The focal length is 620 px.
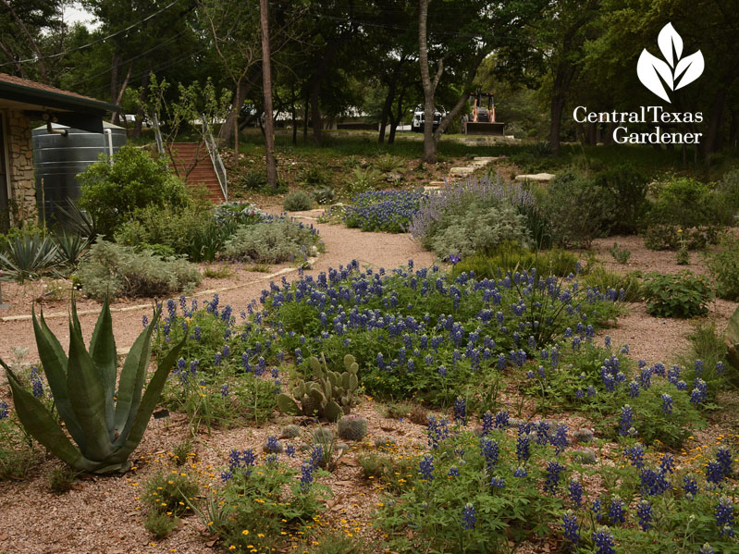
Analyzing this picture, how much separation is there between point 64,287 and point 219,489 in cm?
628

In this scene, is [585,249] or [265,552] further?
[585,249]

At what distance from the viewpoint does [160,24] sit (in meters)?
31.2

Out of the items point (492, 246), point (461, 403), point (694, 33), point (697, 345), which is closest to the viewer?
point (461, 403)

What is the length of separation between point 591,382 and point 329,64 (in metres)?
28.8

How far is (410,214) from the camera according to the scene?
13.7 meters

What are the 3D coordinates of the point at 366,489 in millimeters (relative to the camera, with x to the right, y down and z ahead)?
(-14, 1105, 3217)

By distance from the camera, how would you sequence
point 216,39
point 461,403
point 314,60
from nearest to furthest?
point 461,403 → point 216,39 → point 314,60

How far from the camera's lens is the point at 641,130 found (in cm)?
3330

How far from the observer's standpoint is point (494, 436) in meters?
2.99

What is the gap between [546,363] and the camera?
4.64 m

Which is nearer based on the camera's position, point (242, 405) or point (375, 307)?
point (242, 405)

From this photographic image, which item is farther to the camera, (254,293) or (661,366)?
(254,293)

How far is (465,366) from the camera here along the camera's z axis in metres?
4.23

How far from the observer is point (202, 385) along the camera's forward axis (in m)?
4.50

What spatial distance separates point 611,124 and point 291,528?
41.3 m

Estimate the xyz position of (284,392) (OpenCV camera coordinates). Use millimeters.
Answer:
(-627, 852, 4563)

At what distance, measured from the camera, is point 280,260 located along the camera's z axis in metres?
10.6

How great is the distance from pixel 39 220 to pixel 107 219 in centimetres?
230

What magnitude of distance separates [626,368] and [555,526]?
2.08m

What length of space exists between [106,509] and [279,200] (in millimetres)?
18207

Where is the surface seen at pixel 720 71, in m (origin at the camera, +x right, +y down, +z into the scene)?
(11.86, -6.93, 20.88)

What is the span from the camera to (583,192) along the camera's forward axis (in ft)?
33.9
